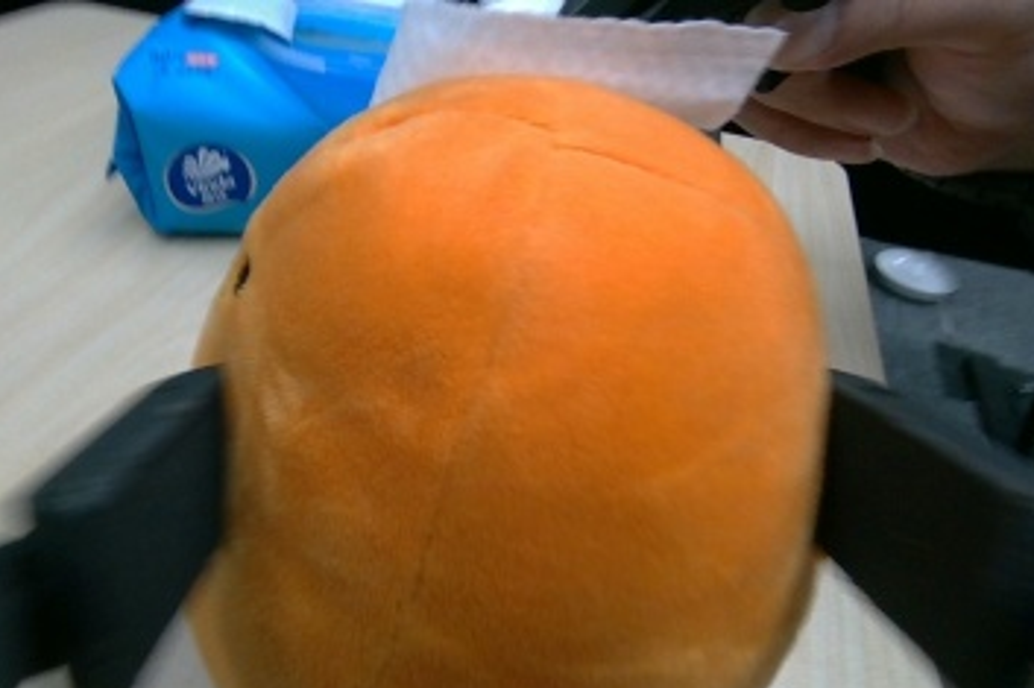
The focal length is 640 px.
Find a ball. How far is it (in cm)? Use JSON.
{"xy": [508, 396], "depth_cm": 6.7}
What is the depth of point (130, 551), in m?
0.061
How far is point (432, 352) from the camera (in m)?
0.068
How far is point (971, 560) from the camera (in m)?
0.063
